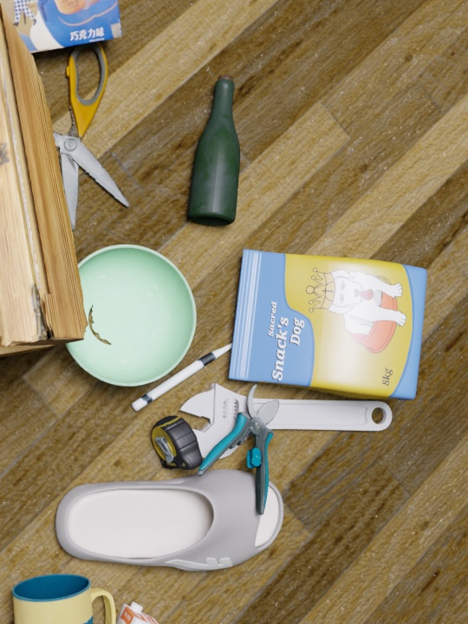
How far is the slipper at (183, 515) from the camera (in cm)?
87.3
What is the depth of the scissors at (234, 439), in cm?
88.4
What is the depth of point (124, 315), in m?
0.84
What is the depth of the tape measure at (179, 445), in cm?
88.6
